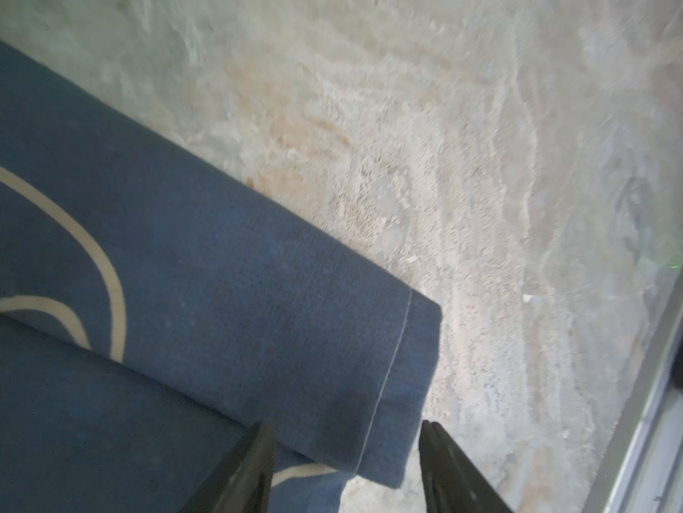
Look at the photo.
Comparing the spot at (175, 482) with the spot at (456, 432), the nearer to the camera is the spot at (175, 482).
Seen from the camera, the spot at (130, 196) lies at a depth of 0.121 metres.
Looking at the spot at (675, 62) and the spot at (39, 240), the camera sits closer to the spot at (39, 240).
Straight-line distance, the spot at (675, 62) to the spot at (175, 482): 0.399 metres.
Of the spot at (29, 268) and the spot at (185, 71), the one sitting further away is the spot at (185, 71).
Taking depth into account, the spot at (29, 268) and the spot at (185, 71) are 0.097 metres apart.
